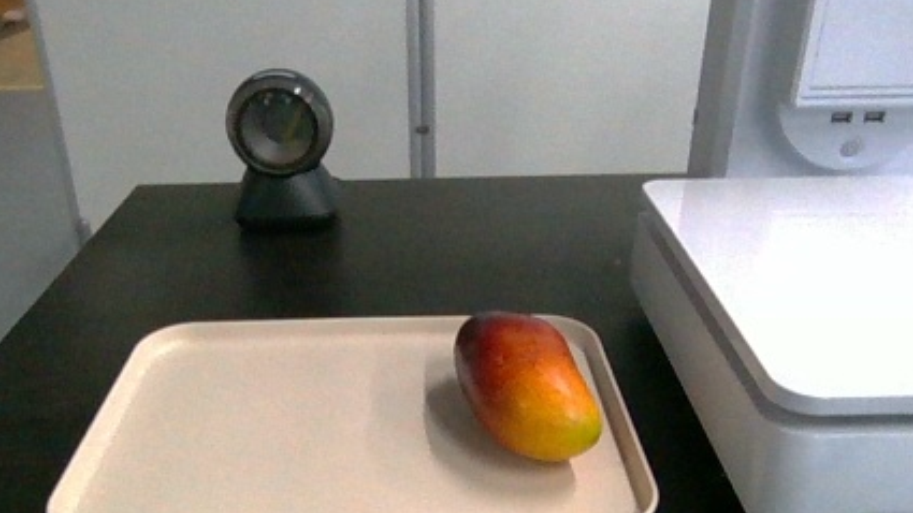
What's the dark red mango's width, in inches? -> approximately 2.4 in
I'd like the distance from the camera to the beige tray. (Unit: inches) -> approximately 19.1 in
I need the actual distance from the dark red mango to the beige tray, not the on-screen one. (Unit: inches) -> approximately 5.5 in
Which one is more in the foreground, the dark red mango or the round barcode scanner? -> the dark red mango
